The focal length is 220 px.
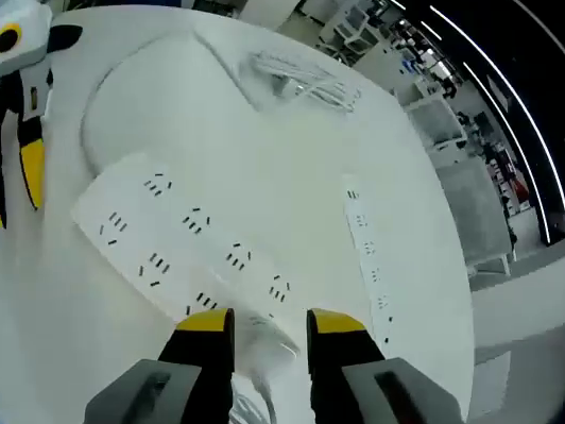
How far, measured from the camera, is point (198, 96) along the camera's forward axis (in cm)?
25.1

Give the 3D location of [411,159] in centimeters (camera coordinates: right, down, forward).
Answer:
(38.4, -15.5, 57.5)

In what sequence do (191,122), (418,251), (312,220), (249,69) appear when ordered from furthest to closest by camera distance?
(418,251)
(249,69)
(312,220)
(191,122)

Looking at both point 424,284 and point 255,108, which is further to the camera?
point 424,284

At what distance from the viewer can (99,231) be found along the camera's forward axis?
0.131 m

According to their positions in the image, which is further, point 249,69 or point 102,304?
point 249,69

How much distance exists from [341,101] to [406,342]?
464 mm

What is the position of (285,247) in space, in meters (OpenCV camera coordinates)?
(0.003, 0.038, 0.240)

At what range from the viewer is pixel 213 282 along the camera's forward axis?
0.167m

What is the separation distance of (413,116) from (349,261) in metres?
1.445

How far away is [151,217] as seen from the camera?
15.6cm

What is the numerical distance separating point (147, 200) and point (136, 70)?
211 mm

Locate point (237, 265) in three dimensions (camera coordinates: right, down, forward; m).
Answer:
(-0.038, 0.045, 0.184)

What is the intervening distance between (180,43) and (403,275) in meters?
0.559

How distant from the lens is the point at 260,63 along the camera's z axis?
319mm

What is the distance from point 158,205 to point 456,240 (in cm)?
81.8

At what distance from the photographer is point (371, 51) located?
2053mm

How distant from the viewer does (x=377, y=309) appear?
0.929 ft

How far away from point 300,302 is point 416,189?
0.465m

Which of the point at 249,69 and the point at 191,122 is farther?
the point at 249,69

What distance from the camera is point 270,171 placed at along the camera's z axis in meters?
0.268

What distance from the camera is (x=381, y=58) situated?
1948mm

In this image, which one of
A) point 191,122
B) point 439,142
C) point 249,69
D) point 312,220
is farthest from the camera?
point 439,142
